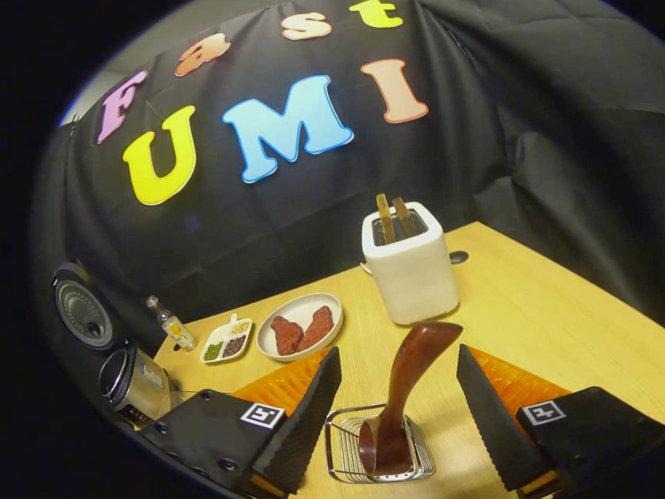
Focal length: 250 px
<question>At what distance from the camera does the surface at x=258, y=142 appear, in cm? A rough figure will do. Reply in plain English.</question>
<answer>The camera is 70 centimeters from the surface at x=258, y=142.</answer>
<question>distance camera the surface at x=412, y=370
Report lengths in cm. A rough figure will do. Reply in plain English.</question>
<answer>Around 13 centimeters.</answer>
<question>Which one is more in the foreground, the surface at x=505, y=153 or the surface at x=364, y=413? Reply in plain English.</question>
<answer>Looks like the surface at x=364, y=413.</answer>
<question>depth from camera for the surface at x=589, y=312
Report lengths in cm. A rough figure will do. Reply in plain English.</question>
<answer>It's roughly 19 centimeters from the lens.</answer>
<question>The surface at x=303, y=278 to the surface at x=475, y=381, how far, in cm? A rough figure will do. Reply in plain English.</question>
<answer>The distance is about 78 centimeters.</answer>
